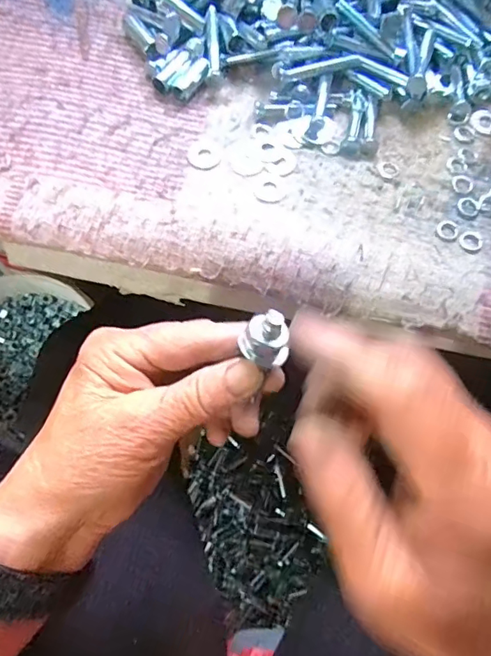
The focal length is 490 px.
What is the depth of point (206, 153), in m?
0.33
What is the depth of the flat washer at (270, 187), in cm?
32.4
